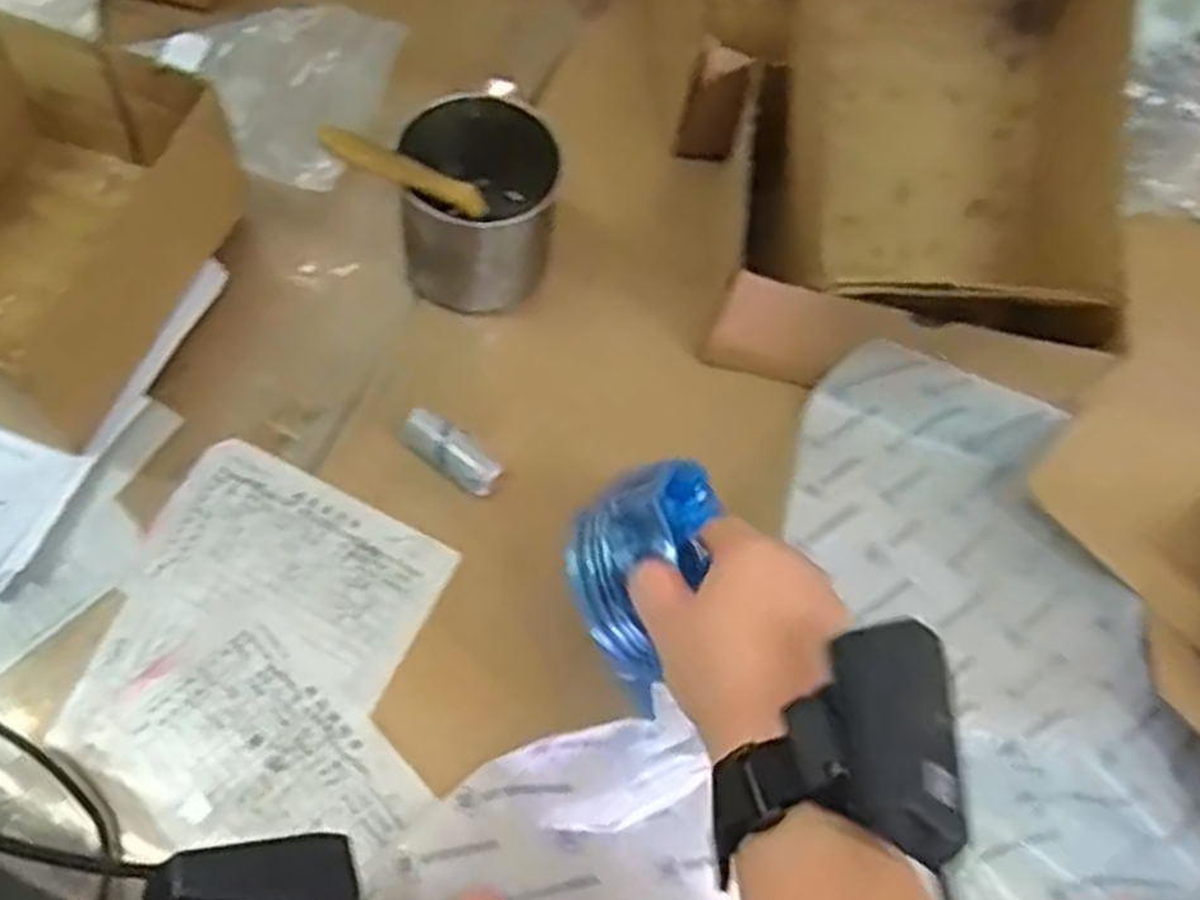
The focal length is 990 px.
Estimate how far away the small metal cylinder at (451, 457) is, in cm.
52.9
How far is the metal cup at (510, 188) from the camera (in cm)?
56.3
